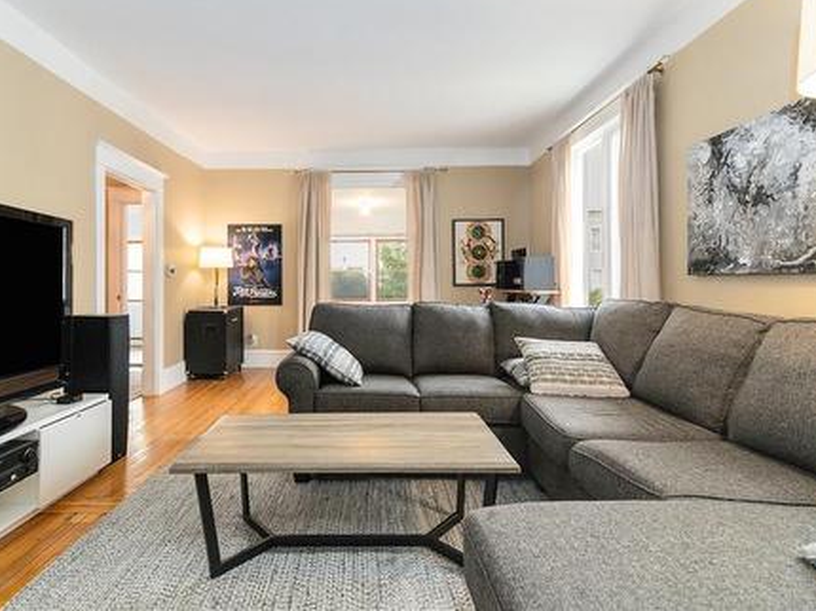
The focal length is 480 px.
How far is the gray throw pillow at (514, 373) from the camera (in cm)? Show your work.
Opposite edges: (520, 357), (520, 387)
True size ≈ 18.0 cm
Size in the image = 387 − 357 = 30 px
Distance = focal length × true size / size in the image = 480 × 18.0 / 30 = 288.0 cm
